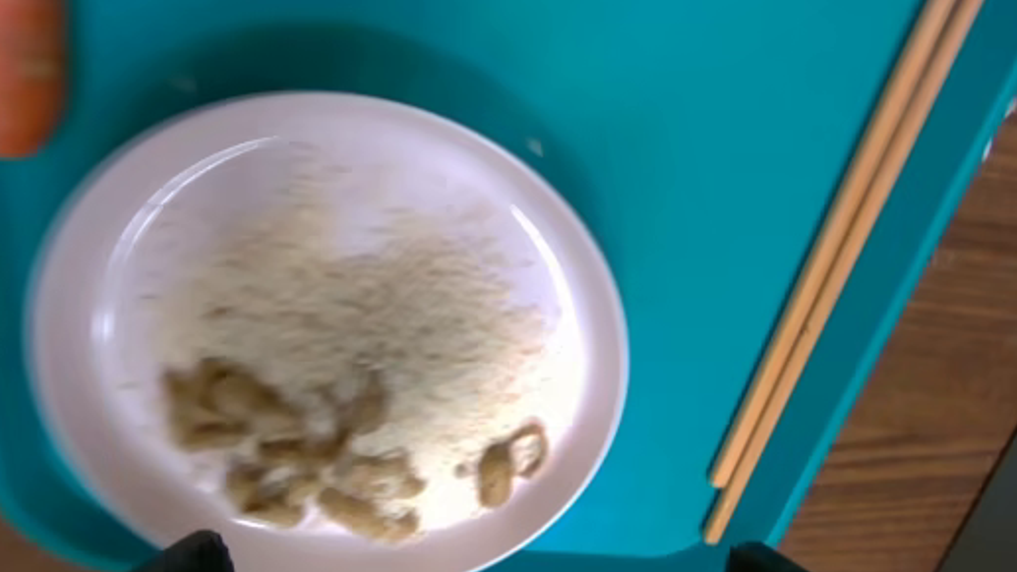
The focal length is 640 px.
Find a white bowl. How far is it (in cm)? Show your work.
Position in the image: (191, 177)
Edges: (57, 224), (598, 464)
Apparent size = √((598 - 57)² + (464 - 224)²) = 592 px
True size ≈ 18.6 cm
Distance from the camera = focal length × true size / apparent size = 640 × 18.6 / 592 = 20.1 cm
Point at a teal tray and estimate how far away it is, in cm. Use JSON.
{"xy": [689, 91], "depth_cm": 19.0}
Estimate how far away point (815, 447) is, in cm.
24.2
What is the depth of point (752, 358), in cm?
23.7
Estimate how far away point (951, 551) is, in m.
0.296
